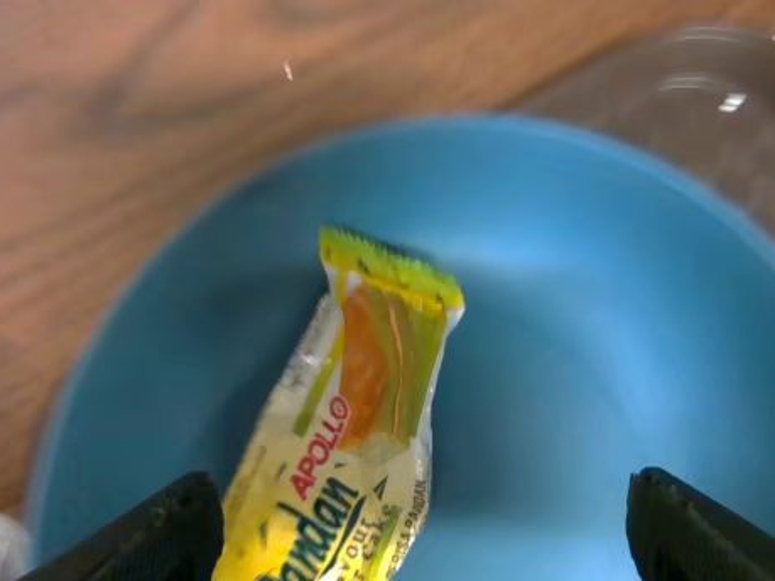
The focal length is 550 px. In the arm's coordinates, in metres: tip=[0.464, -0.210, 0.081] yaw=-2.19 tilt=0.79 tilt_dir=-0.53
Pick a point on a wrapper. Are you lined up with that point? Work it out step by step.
Wrapper: pixel (357, 441)
Spot straight below the gripper: (434, 495)
Offset right in the picture ≈ -0.022 m
Offset up in the picture ≈ 0.015 m
Picture right, in the arm's axes = (cos(yaw), sin(yaw)) = (cos(-2.19), sin(-2.19)) = (-0.580, -0.814)
Picture up, in the arm's axes = (-sin(yaw), cos(yaw)) = (0.814, -0.580)
Move = offset right * picture right + offset up * picture up = -0.022 * (-0.580, -0.814) + 0.015 * (0.814, -0.580) = (0.025, 0.009) m
New position = tip + move = (0.464, -0.210) + (0.025, 0.009) = (0.489, -0.201) m
Length of the move = sqrt(0.025^2 + 0.009^2) = 0.027 m
Lined up (within 0.02 m)? 0.027 >= 0.02, so no
